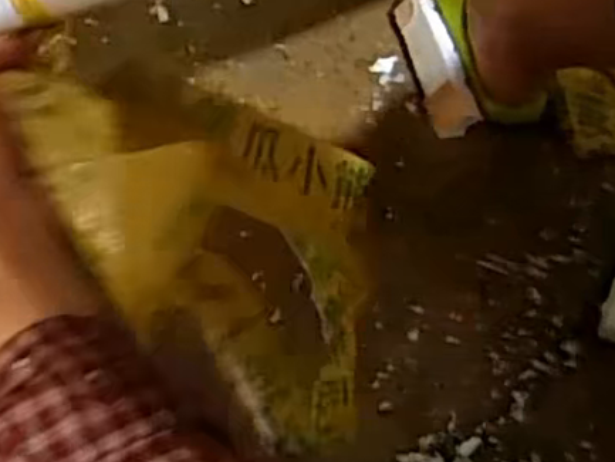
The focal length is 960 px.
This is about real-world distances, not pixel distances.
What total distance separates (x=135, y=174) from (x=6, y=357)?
0.09 m

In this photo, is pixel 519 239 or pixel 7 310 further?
pixel 519 239

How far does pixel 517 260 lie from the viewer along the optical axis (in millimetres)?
816

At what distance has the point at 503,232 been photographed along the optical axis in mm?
833

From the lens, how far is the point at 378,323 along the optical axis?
79.8 centimetres

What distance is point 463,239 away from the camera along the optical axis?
0.82 m

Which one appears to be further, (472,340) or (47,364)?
(472,340)

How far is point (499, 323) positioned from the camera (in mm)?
797

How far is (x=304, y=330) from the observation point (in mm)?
802

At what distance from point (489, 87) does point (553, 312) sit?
0.20 m

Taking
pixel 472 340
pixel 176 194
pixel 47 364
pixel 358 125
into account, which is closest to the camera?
pixel 47 364

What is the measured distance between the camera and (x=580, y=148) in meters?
0.84

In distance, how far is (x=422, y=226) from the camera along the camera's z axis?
32.91 inches

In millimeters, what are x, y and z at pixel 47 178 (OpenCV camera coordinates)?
(-103, -21, 382)

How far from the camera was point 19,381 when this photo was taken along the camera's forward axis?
323 millimetres

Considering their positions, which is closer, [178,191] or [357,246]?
[178,191]

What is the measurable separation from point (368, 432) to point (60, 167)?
1.479 feet

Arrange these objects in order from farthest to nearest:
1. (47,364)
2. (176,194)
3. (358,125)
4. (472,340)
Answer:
(358,125)
(472,340)
(176,194)
(47,364)

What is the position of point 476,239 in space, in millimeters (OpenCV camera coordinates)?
(146, 7, 826)

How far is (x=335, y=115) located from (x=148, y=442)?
596 millimetres

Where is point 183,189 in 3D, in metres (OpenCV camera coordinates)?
(-0.048, -0.016, 0.377)

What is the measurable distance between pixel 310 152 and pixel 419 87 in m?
0.34

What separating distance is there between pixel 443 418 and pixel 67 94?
479mm
